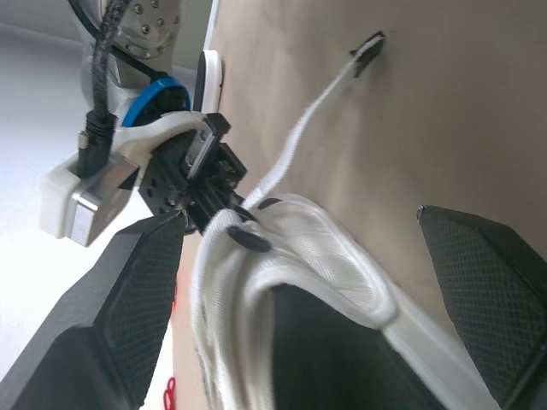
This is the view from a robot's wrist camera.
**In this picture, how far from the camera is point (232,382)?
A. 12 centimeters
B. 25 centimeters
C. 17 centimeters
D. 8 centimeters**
A.

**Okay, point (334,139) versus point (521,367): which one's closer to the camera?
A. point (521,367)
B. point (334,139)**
A.

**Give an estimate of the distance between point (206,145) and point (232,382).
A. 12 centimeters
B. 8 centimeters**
A.

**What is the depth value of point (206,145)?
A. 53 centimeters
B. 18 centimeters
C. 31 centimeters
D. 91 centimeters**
B.

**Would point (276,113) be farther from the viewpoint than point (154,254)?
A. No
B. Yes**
B.

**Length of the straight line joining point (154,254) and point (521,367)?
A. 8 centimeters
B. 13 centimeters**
A.

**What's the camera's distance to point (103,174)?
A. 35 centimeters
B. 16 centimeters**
B.

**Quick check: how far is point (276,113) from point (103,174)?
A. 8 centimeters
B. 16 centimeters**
B.

